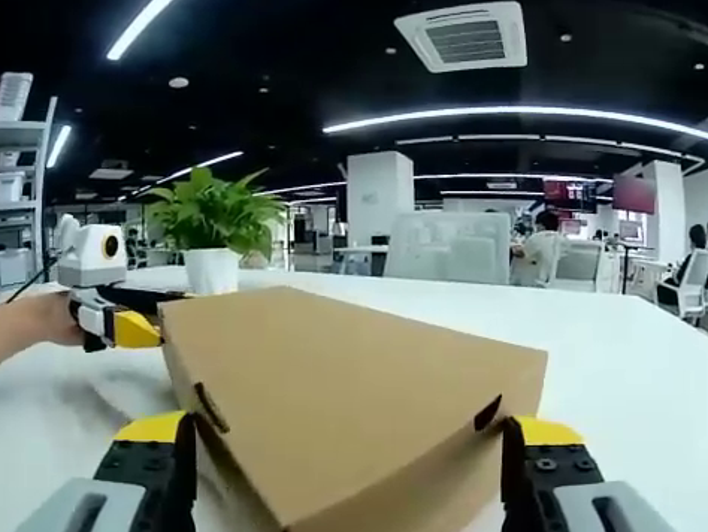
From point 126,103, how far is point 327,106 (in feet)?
8.332

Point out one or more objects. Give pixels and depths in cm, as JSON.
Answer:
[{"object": "shoe box", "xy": [350, 429], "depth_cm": 8.6}, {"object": "potted plant", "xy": [211, 224], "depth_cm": 67.4}]

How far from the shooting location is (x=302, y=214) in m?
5.572

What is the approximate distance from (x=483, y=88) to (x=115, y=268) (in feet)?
12.267

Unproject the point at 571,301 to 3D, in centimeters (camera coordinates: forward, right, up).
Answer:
(68.1, 57.3, -8.6)

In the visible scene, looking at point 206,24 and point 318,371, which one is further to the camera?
point 206,24

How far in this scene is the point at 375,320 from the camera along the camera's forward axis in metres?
0.198

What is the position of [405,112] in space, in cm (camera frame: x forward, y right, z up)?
(369.5, 68.3, 197.9)

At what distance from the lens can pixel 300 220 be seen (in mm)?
5574

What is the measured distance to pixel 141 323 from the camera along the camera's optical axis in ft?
0.653

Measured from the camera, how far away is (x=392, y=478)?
6.7 cm

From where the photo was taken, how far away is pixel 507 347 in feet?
0.482

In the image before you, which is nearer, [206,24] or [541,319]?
[541,319]

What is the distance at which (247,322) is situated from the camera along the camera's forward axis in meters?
0.197

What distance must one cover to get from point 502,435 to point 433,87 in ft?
12.039

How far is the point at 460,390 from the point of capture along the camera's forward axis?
0.108 meters

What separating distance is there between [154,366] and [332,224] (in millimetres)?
5484

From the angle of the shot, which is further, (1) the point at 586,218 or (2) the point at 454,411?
(1) the point at 586,218
